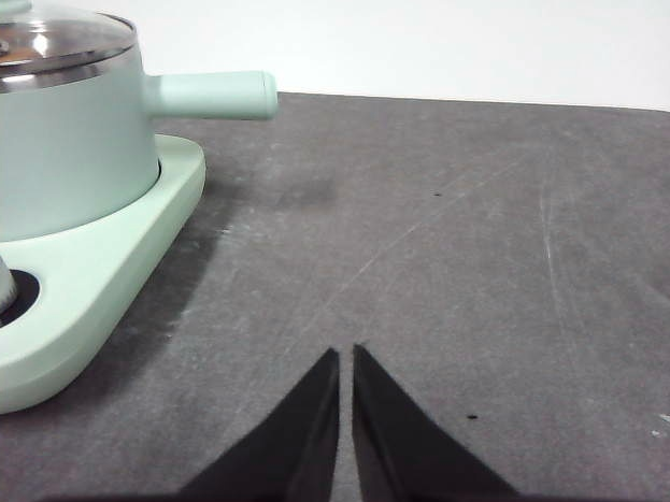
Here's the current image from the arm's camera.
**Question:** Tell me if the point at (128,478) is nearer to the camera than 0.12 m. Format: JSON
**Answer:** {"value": false}

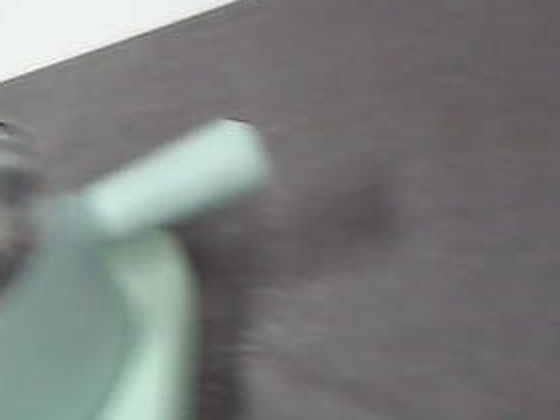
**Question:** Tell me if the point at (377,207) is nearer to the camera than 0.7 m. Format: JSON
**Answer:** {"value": true}

